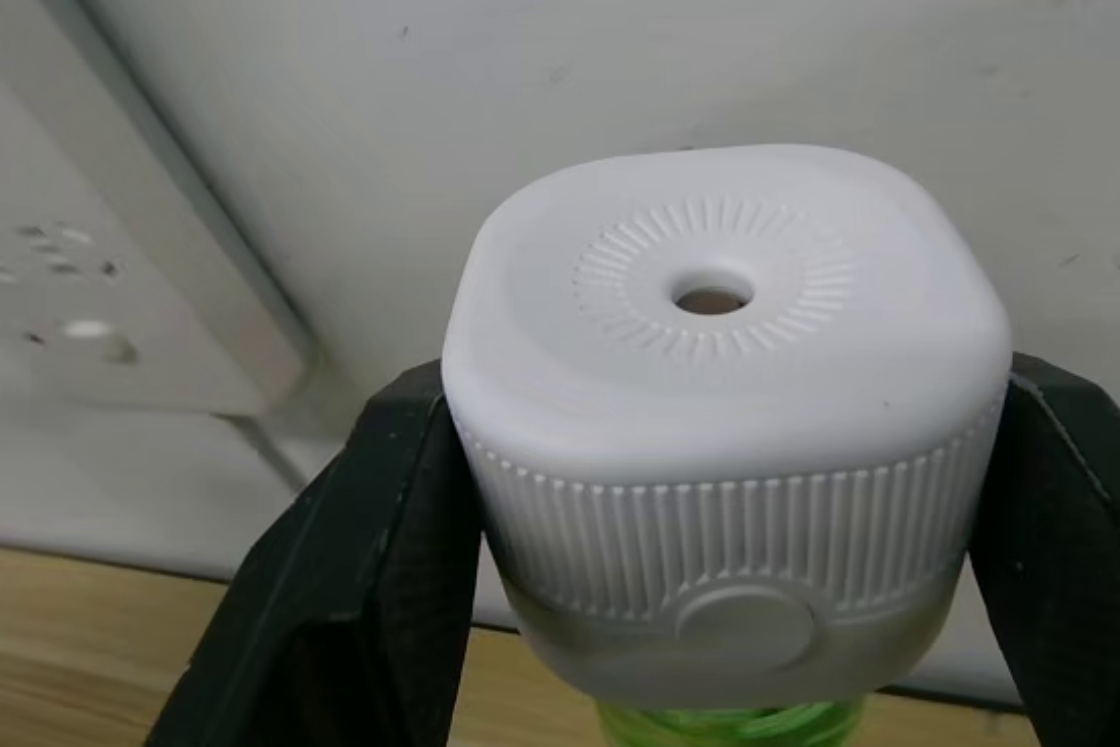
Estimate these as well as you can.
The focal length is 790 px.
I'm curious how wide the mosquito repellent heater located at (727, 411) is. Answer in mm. 50
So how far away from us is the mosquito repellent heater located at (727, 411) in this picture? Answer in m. 0.066
